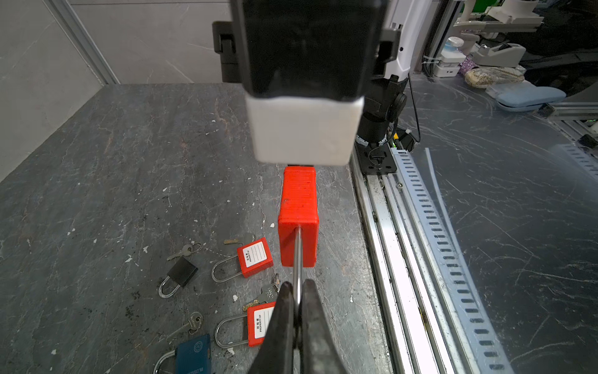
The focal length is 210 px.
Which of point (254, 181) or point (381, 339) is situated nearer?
point (381, 339)

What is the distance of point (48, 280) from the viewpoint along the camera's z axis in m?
0.31

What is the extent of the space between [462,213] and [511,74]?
0.52 meters

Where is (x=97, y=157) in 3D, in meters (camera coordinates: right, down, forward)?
(-0.441, -0.039, 0.460)

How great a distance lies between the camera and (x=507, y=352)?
0.826ft

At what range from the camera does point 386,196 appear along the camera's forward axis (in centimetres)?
39.7

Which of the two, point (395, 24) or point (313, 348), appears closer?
point (313, 348)

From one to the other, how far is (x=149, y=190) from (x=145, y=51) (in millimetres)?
490

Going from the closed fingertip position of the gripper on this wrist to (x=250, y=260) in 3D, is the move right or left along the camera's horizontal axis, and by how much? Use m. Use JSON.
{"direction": "left", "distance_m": 0.068}

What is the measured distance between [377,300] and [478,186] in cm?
29.7

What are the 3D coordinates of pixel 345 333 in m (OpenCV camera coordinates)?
(0.060, 0.186, 0.267)

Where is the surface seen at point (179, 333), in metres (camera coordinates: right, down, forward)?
(-0.152, 0.186, 0.268)

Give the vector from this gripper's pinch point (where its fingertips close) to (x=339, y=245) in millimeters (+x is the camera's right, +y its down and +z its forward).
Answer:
(67, 51, 242)

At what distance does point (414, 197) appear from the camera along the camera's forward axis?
15.31 inches

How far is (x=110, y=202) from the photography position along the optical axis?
390 mm

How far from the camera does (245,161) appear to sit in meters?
0.45

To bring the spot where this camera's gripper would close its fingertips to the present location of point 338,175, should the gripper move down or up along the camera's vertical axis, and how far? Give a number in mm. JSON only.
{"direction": "up", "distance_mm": 54}

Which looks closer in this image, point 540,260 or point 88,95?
point 540,260

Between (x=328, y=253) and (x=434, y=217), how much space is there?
19.8 centimetres

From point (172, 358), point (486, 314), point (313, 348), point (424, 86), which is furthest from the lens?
point (424, 86)

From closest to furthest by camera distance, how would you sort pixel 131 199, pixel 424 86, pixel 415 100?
pixel 131 199, pixel 415 100, pixel 424 86

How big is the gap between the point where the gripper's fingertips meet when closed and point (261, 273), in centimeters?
23.8

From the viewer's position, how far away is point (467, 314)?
276mm

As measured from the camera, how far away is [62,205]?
1.264ft

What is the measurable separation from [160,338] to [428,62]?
2.819 ft

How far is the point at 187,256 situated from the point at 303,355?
0.33 metres

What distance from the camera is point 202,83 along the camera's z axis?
2.149ft
